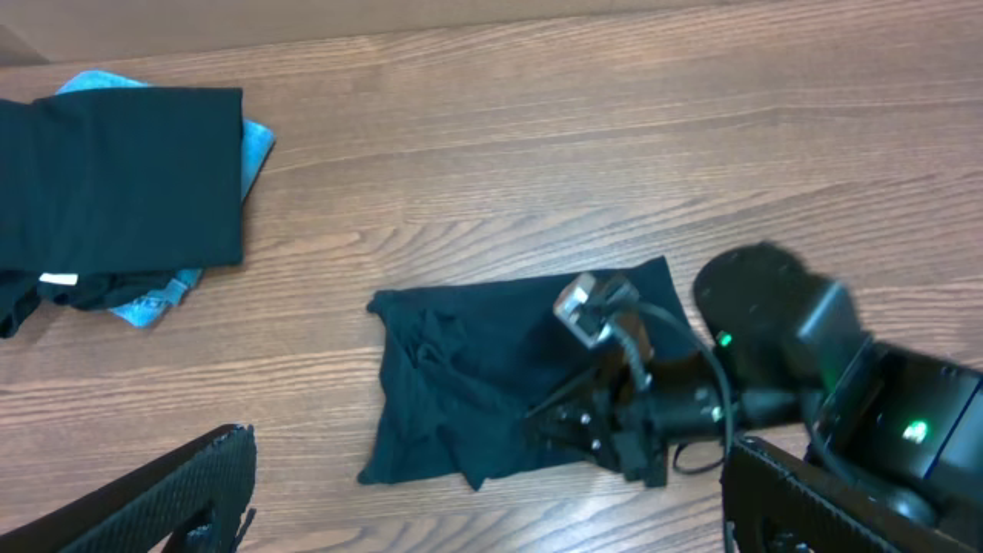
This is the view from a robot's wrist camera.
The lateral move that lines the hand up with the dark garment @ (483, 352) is 10 millimetres left.
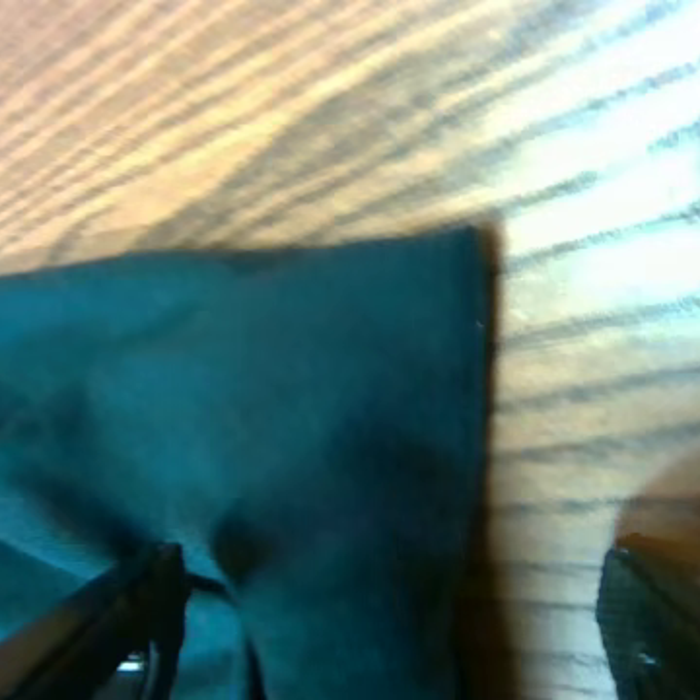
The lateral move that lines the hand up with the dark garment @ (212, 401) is 35 millimetres left.
